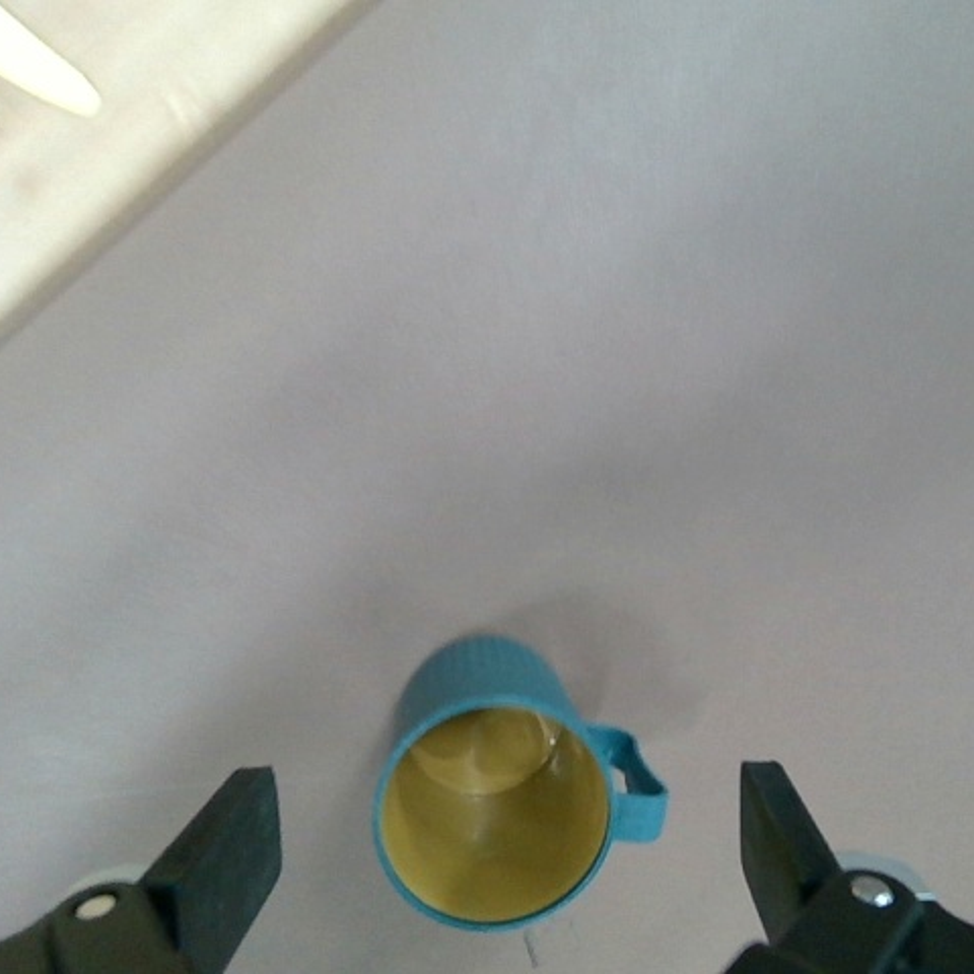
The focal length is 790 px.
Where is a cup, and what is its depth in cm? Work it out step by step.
Position in the image: (500, 812)
Edges: (415, 674), (574, 895)
Size in pixels = sqrt((574 - 415)^2 + (895 - 674)^2) = 272 px
Actual size: about 11.0 cm
Depth = focal length * actual size / size in pixels = 790 * 11.0 / 272 = 31.9 cm
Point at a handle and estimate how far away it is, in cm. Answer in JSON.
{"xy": [640, 806], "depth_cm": 28.2}
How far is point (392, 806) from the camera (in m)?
0.302
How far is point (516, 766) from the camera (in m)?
0.357
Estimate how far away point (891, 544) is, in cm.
37.8
